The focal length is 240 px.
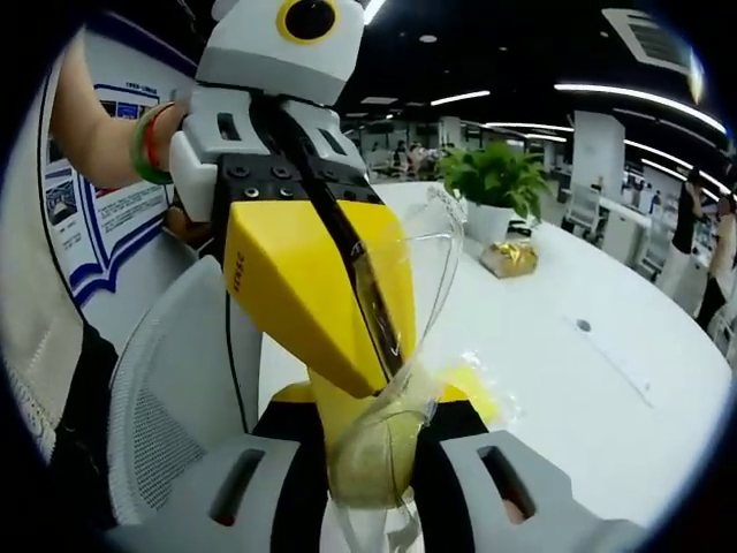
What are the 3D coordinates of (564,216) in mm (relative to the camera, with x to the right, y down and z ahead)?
(2642, -774, 2465)

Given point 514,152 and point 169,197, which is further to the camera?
point 169,197

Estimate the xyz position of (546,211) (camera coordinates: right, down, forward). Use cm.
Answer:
(313.5, -109.7, 341.4)

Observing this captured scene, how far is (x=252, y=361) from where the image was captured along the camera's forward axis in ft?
1.162

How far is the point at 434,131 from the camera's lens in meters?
4.773

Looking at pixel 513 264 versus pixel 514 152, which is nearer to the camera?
pixel 513 264

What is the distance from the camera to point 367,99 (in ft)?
14.889

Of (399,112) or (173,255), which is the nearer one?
(173,255)

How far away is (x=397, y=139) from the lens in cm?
500.3

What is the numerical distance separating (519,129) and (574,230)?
9.601ft

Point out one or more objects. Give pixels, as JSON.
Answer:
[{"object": "clear bag", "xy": [432, 248]}]

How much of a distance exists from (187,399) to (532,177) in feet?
2.972

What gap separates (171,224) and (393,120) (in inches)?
201.42

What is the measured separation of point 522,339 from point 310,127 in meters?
0.432

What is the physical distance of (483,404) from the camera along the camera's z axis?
22.3 centimetres

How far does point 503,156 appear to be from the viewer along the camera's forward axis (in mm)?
557

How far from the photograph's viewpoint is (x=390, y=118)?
480.0 cm

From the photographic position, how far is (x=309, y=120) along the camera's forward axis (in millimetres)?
89
